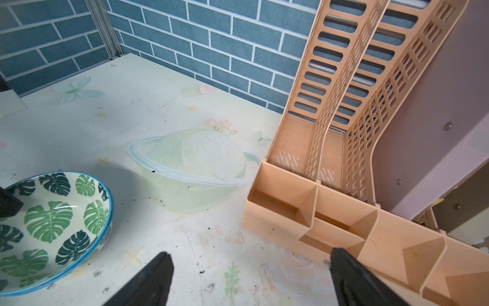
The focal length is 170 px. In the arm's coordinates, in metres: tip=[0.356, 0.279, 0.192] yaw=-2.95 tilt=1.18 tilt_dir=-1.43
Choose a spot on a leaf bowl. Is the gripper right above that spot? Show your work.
Leaf bowl: pixel (56, 233)
Going straight down, the gripper lands at: (231, 292)
Offset right in the image: about -0.233 m
Offset up in the image: about 0.052 m
Image right, in the arm's axes = (cos(yaw), sin(yaw)) = (cos(-2.95), sin(-2.95)) = (-0.982, -0.190)
Image up, in the arm's axes = (-sin(yaw), cos(yaw)) = (0.190, -0.982)
Move = offset right * image right + offset up * image up = -0.233 * (-0.982, -0.190) + 0.052 * (0.190, -0.982) = (0.239, -0.007) m
New position = tip + move = (0.356, 0.279) + (0.239, -0.007) = (0.595, 0.272) m
Length of the move = sqrt(0.239^2 + (-0.007)^2) = 0.239 m
Lined up (within 0.02 m)? 0.239 >= 0.02, so no
